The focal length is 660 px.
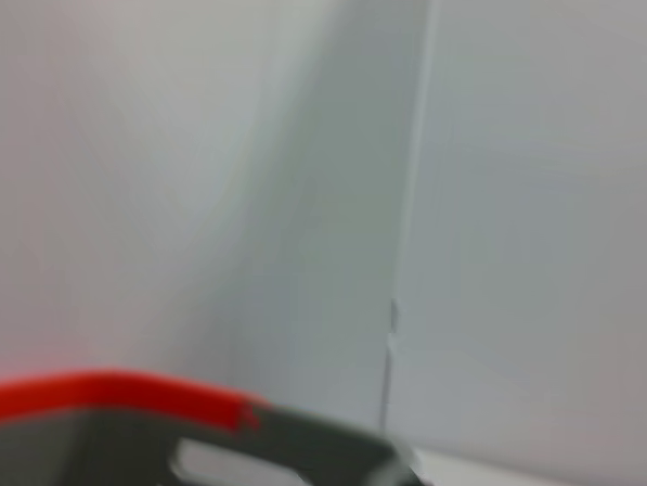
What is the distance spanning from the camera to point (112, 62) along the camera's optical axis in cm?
45.0

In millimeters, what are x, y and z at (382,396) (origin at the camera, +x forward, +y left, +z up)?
(967, -86, -225)

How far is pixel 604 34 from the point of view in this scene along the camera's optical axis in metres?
0.830

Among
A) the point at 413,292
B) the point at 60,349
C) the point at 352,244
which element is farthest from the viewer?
the point at 413,292

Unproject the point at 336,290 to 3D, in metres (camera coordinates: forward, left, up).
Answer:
(0.784, -0.015, -0.056)

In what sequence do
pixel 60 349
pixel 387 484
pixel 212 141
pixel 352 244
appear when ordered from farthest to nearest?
1. pixel 352 244
2. pixel 212 141
3. pixel 60 349
4. pixel 387 484

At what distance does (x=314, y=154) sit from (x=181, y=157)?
0.206 metres

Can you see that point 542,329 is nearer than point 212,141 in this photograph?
No

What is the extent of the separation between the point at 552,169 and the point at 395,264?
0.790 feet

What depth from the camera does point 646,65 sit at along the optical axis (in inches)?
31.96

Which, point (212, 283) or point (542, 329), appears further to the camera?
point (542, 329)

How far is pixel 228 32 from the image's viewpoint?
0.549m

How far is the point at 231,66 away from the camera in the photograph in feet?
1.830

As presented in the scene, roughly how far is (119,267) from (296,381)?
0.306 metres

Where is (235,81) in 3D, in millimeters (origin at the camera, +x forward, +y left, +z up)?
(566, 75, 138)

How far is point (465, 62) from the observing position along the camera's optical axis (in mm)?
899

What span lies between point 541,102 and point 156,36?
554 millimetres

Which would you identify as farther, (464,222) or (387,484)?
(464,222)

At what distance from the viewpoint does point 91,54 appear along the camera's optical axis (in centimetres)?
43.5

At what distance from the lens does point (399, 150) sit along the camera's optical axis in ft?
2.918

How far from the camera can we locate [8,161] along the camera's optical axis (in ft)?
1.296

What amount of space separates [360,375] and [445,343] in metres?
0.136

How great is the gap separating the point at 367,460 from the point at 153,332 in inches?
8.99
